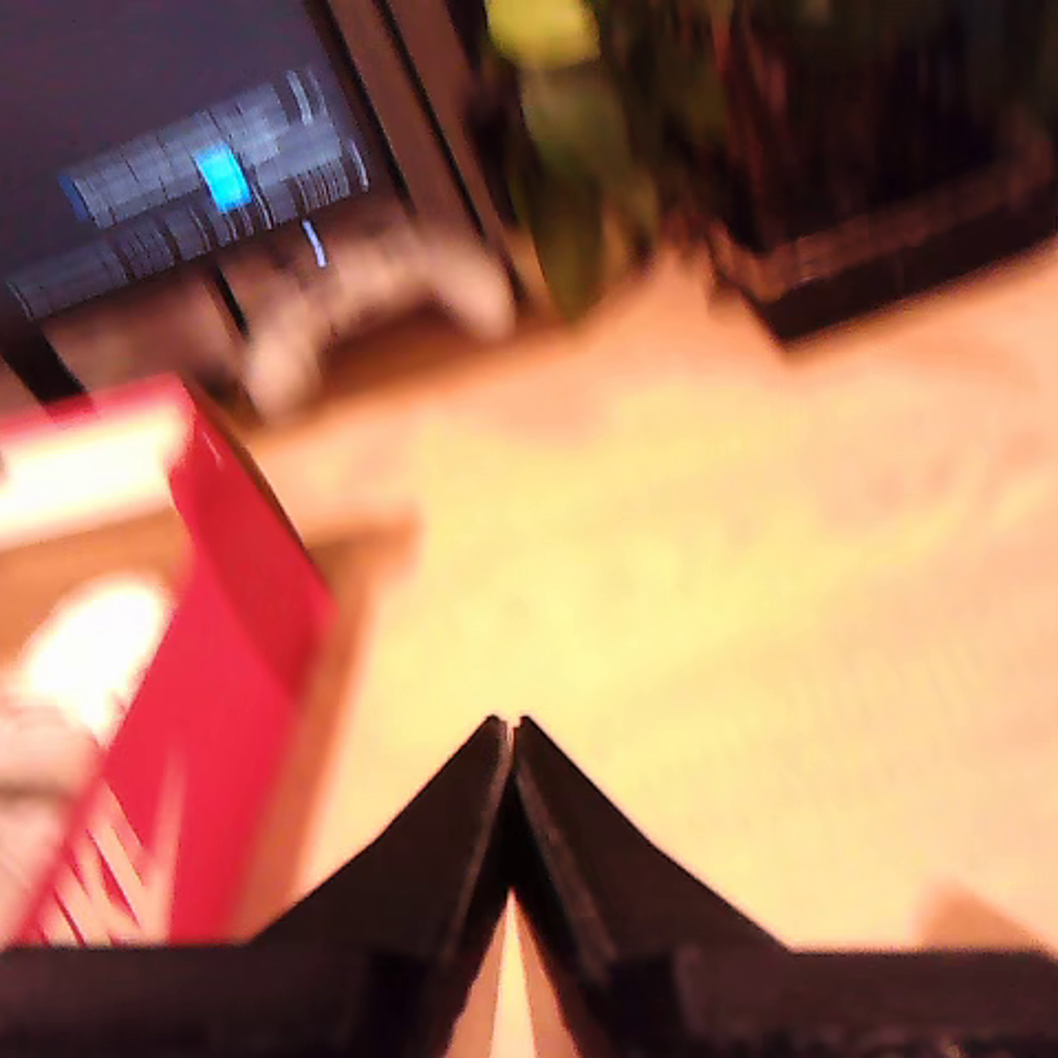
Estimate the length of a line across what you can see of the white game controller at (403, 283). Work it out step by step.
True size: about 13.9 cm
Edges: (250, 337), (487, 254)
Apparent size = sqrt((487 - 250)^2 + (337 - 254)^2) = 251 px
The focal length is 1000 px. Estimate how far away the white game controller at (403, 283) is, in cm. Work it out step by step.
Depth = focal length * true size / apparent size = 1000 * 13.9 / 251 = 55.4 cm
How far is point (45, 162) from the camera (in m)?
0.41
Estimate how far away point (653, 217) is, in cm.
47.5
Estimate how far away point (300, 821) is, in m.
0.33
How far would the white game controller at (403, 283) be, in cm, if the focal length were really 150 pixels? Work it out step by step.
Depth = focal length * true size / apparent size = 150 * 13.9 / 251 = 8.3 cm
